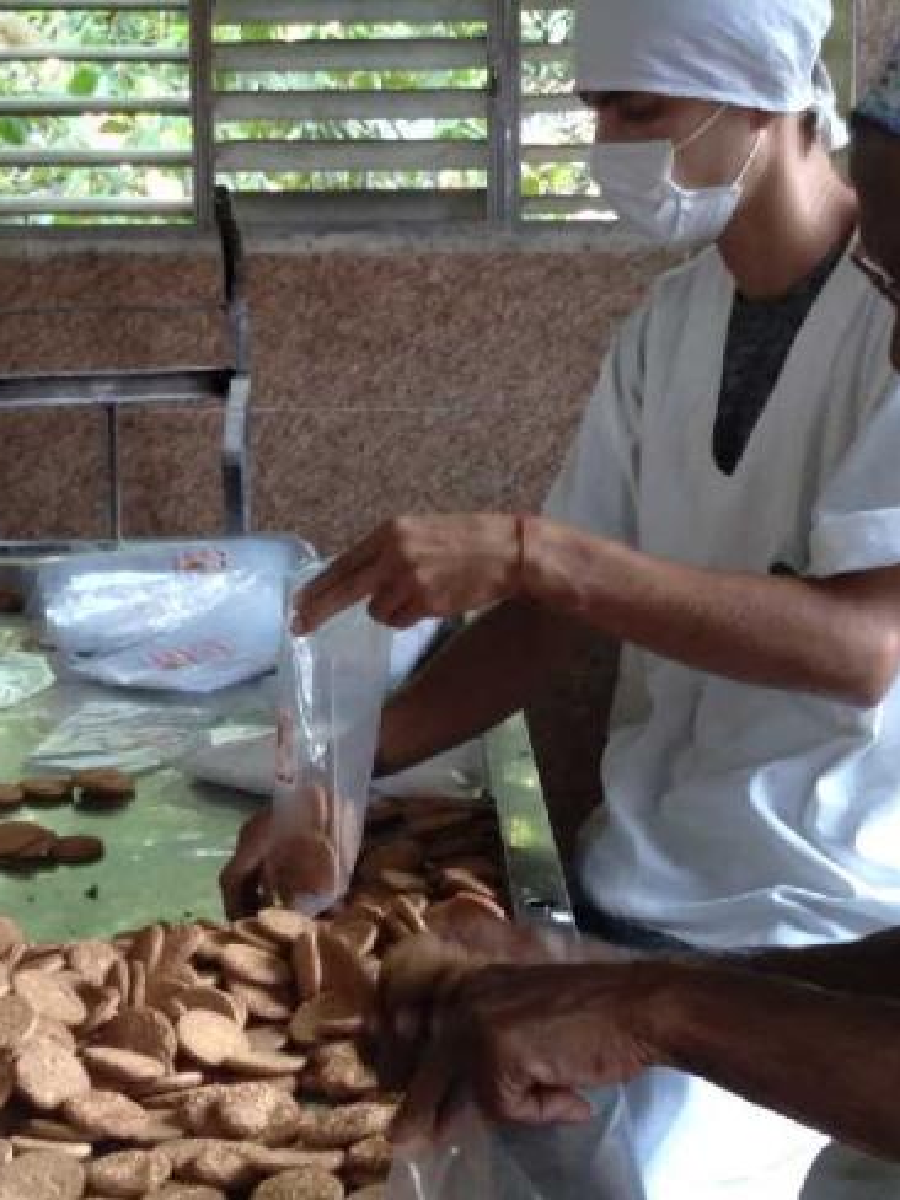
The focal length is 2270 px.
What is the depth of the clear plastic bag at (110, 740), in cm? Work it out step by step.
Opposite edges: (46, 733), (203, 739)
Real size ~ 20.1 cm
Size in pixels = sqrt((203 - 46)**2 + (739 - 733)**2) = 157 px
Distance from the camera = focal length * real size / size in pixels = 2270 * 20.1 / 157 = 290.6 cm
